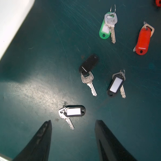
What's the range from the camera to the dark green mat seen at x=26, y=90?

19.0cm.

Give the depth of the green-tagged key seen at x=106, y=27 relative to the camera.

18.5cm.

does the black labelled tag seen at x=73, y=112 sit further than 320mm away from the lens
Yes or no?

No.

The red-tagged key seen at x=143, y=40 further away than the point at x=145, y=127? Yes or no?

No.

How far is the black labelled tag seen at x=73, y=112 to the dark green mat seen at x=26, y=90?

11.4cm.

